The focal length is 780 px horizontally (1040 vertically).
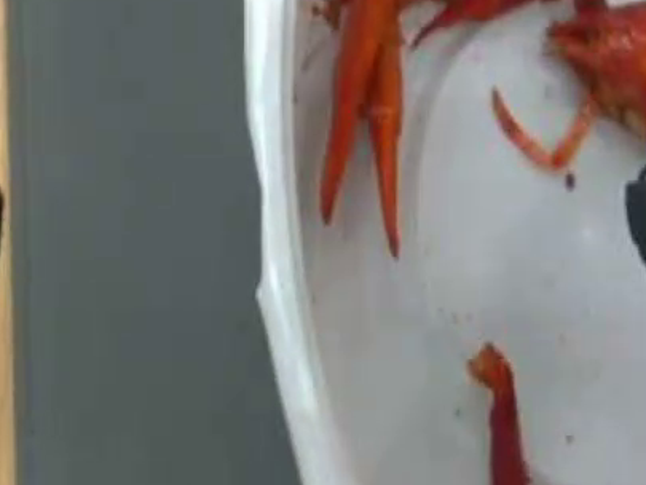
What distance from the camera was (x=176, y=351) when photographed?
0.672 ft

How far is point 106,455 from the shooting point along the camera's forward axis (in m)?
0.198

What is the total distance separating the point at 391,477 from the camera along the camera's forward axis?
21.7cm

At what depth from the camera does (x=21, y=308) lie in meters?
0.195

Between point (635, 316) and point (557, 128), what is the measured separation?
47mm

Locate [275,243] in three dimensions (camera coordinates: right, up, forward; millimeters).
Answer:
(-8, 0, 120)

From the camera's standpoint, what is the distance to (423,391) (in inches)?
8.75

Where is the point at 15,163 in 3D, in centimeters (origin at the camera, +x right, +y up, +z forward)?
(-8.1, 1.5, 19.7)

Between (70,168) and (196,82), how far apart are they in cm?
3.9

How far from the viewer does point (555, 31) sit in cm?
22.8

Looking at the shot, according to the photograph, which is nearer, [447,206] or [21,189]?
[21,189]

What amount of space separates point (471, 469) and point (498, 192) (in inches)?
2.33

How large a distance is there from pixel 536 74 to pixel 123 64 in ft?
0.402

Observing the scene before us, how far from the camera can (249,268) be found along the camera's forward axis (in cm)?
21.2

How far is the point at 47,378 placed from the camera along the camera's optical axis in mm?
195

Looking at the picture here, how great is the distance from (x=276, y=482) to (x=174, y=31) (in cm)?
9.6

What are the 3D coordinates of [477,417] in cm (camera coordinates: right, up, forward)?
(4.2, -3.6, 22.6)

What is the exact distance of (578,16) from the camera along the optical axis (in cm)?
22.9

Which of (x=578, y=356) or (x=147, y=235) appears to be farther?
(x=578, y=356)

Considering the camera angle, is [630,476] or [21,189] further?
[630,476]

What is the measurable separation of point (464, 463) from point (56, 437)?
110 millimetres
